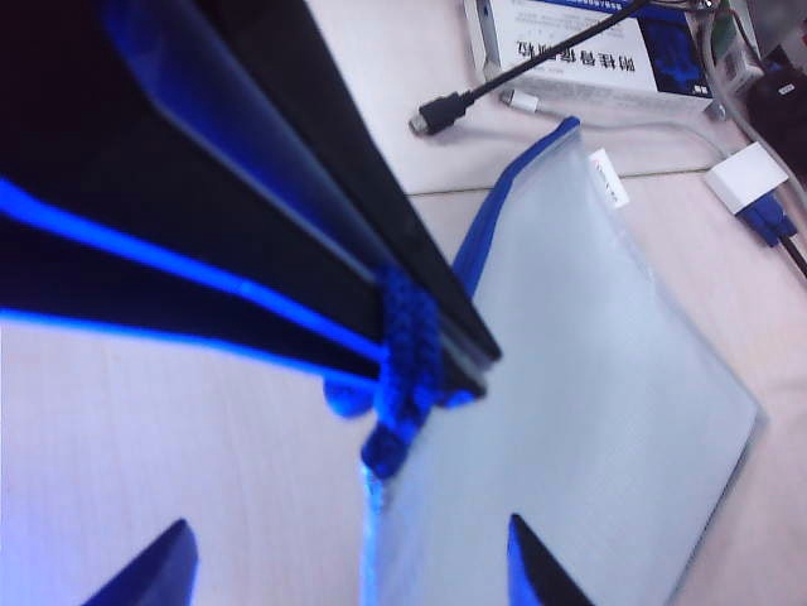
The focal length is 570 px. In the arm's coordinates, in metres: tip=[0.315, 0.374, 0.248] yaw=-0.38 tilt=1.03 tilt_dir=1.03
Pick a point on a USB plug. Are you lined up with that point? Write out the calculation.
USB plug: at (435, 116)
Going straight down, the gripper lands at: (279, 561)
Error right in the image ≈ 0.069 m
Error up in the image ≈ 0.277 m
Image right, in the arm's axes = (cos(yaw), sin(yaw)) = (cos(-0.38), sin(-0.38)) = (0.929, -0.371)
Image up, in the arm's axes = (-sin(yaw), cos(yaw)) = (0.371, 0.929)
Move = error right × image right + error up × image up = 0.069 × (0.929, -0.371) + 0.277 × (0.371, 0.929) = (0.167, 0.232) m
New position = tip + move = (0.315, 0.374) + (0.167, 0.232) = (0.482, 0.606) m
Length of the move = √(0.167² + 0.232²) = 0.286 m
Lined up (within 0.02 m)? 0.286 ≥ 0.02, so no
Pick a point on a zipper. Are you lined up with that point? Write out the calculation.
Zipper: at (488, 217)
Going straight down, the gripper lands at: (279, 561)
Error right in the image ≈ 0.108 m
Error up in the image ≈ 0.209 m
Image right, in the arm's axes = (cos(yaw), sin(yaw)) = (cos(-0.38), sin(-0.38)) = (0.929, -0.371)
Image up, in the arm's axes = (-sin(yaw), cos(yaw)) = (0.371, 0.929)
Move = error right × image right + error up × image up = 0.108 × (0.929, -0.371) + 0.209 × (0.371, 0.929) = (0.178, 0.154) m
New position = tip + move = (0.315, 0.374) + (0.178, 0.154) = (0.493, 0.528) m
Length of the move = √(0.178² + 0.154²) = 0.235 m
Lined up (within 0.02 m)? 0.235 ≥ 0.02, so no
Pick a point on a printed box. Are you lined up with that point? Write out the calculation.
Printed box: at (569, 56)
Going straight down, the gripper lands at: (279, 561)
Error right in the image ≈ 0.167 m
Error up in the image ≈ 0.349 m
Image right, in the arm's axes = (cos(yaw), sin(yaw)) = (cos(-0.38), sin(-0.38)) = (0.929, -0.371)
Image up, in the arm's axes = (-sin(yaw), cos(yaw)) = (0.371, 0.929)
Move = error right × image right + error up × image up = 0.167 × (0.929, -0.371) + 0.349 × (0.371, 0.929) = (0.285, 0.262) m
New position = tip + move = (0.315, 0.374) + (0.285, 0.262) = (0.600, 0.636) m
Length of the move = √(0.285² + 0.262²) = 0.387 m
Lined up (within 0.02 m)? 0.387 ≥ 0.02, so no
